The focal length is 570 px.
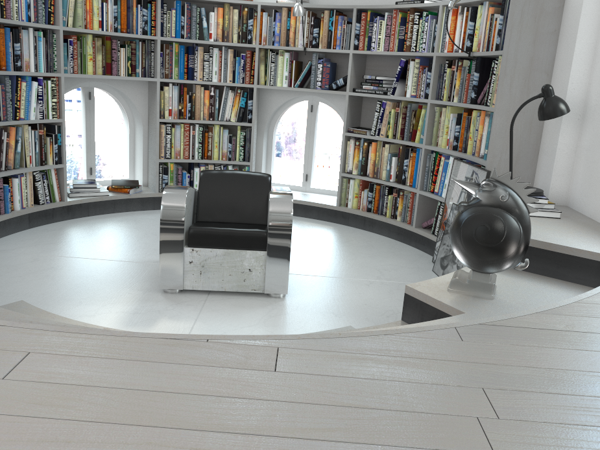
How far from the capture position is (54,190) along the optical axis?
502 cm

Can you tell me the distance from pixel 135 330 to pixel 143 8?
336cm

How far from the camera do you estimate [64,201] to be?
5076 mm

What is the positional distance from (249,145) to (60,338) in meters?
4.43

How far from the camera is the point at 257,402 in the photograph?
1.29 meters

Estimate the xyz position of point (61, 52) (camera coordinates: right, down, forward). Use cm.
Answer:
(-199, -144, 476)

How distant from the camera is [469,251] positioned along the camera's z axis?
2441 millimetres

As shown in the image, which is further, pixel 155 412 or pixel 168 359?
pixel 168 359

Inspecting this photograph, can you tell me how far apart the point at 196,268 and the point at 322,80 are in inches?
105

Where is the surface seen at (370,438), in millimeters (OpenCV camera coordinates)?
(145, 441, 1199)

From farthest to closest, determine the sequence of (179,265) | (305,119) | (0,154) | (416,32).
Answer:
(305,119)
(416,32)
(0,154)
(179,265)

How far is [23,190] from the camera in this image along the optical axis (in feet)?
15.4

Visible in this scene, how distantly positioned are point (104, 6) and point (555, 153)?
12.8ft

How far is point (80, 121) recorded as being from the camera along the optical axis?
2249 centimetres

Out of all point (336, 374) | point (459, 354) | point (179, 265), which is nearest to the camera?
point (336, 374)

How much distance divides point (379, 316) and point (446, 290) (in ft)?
3.38

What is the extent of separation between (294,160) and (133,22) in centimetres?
2414

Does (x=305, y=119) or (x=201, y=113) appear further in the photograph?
(x=305, y=119)

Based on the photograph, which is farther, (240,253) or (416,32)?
(416,32)

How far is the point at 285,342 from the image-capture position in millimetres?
1590

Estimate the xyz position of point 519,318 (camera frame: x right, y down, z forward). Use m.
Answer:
(0.72, 0.30, 1.88)

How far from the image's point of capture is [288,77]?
5.65 meters

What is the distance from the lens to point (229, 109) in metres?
5.71
